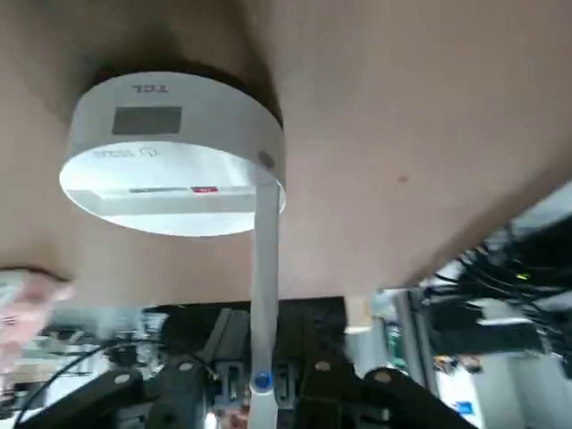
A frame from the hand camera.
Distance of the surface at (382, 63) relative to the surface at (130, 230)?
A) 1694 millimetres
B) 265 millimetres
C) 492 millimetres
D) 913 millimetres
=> B)
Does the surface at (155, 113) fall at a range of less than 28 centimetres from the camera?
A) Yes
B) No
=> A)
